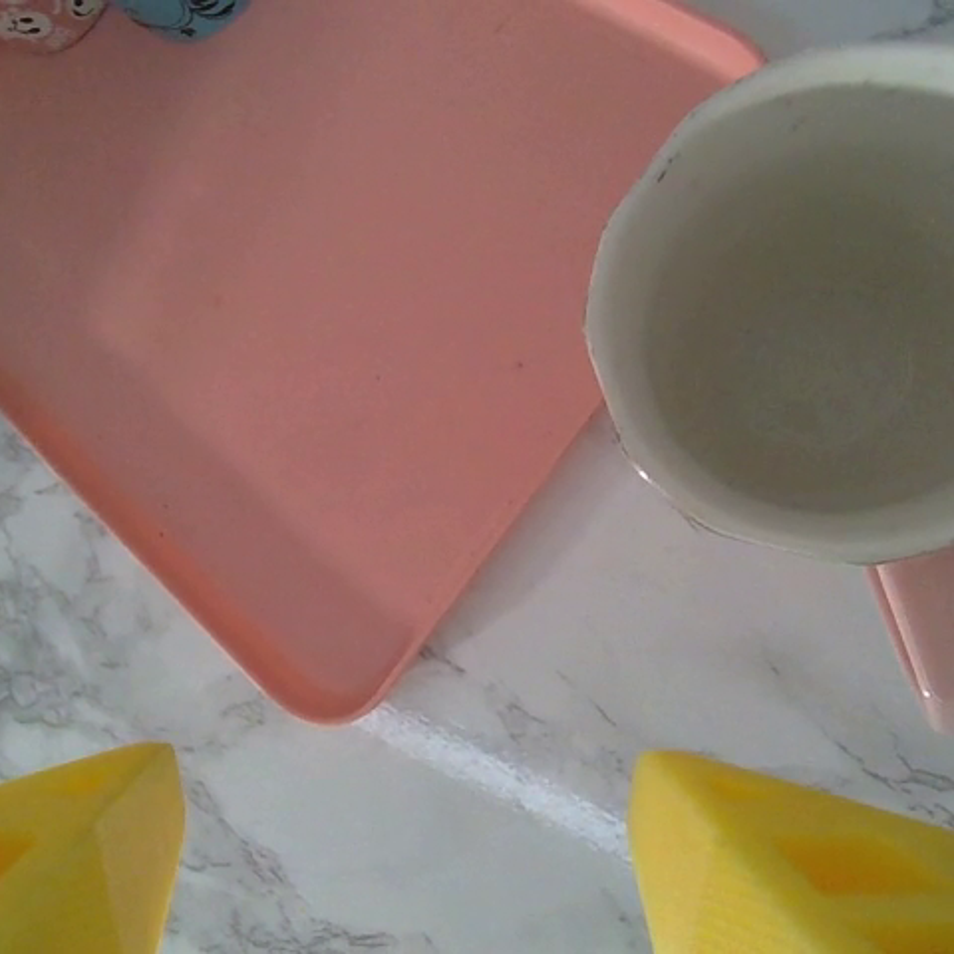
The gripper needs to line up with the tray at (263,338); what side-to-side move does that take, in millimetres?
left: 57

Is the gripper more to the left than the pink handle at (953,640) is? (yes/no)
Yes.

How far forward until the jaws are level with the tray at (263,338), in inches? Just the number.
9.2

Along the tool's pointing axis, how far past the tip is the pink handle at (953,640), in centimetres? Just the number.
3.9

